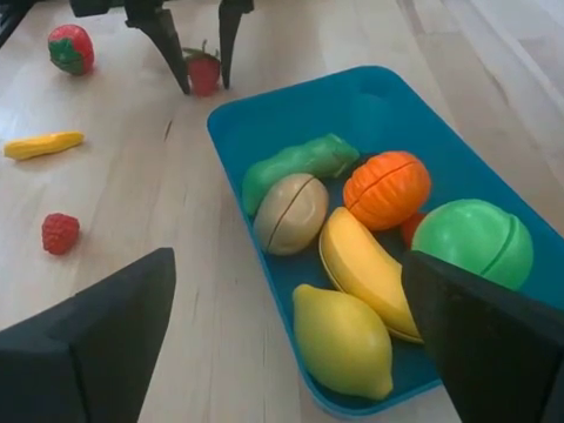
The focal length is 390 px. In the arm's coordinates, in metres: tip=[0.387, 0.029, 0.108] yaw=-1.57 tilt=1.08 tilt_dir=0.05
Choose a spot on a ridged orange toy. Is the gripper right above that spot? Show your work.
Ridged orange toy: at (387, 188)
Going straight down, the gripper lands at: (298, 398)
Error right in the image ≈ 0.058 m
Error up in the image ≈ 0.098 m
Image right, in the arm's axes = (cos(yaw), sin(yaw)) = (cos(-1.57), sin(-1.57)) = (0.001, -1.000)
Image up, in the arm's axes = (-sin(yaw), cos(yaw)) = (1.000, 0.001)
Move = error right · image right + error up · image up = 0.058 · (0.001, -1.000) + 0.098 · (1.000, 0.001) = (0.098, -0.058) m
Goal = tip + move = (0.387, 0.029) + (0.098, -0.058) = (0.485, -0.029) m
Length of the move = √(0.098² + (-0.058)²) = 0.114 m
Lined up (within 0.02 m)? 0.114 ≥ 0.02, so no
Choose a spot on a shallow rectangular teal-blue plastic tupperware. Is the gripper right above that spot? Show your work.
Shallow rectangular teal-blue plastic tupperware: at (360, 105)
Going straight down, the gripper lands at: (298, 398)
Error right in the image ≈ 0.054 m
Error up in the image ≈ 0.168 m
Image right, in the arm's axes = (cos(yaw), sin(yaw)) = (cos(-1.57), sin(-1.57)) = (0.001, -1.000)
Image up, in the arm's axes = (-sin(yaw), cos(yaw)) = (1.000, 0.001)
Move = error right · image right + error up · image up = 0.054 · (0.001, -1.000) + 0.168 · (1.000, 0.001) = (0.168, -0.054) m
Goal = tip + move = (0.387, 0.029) + (0.168, -0.054) = (0.555, -0.025) m
Length of the move = √(0.168² + (-0.054)²) = 0.176 m
Lined up (within 0.02 m)? 0.176 ≥ 0.02, so no
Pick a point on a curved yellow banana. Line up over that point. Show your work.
Curved yellow banana: at (363, 269)
Going straight down, the gripper lands at: (298, 398)
Error right in the image ≈ 0.039 m
Error up in the image ≈ 0.054 m
Image right, in the arm's axes = (cos(yaw), sin(yaw)) = (cos(-1.57), sin(-1.57)) = (0.001, -1.000)
Image up, in the arm's axes = (-sin(yaw), cos(yaw)) = (1.000, 0.001)
Move = error right · image right + error up · image up = 0.039 · (0.001, -1.000) + 0.054 · (1.000, 0.001) = (0.054, -0.039) m
Goal = tip + move = (0.387, 0.029) + (0.054, -0.039) = (0.441, -0.010) m
Length of the move = √(0.054² + (-0.039)²) = 0.067 m
Lined up before the move (within 0.02 m)? 0.067 ≥ 0.02, so no
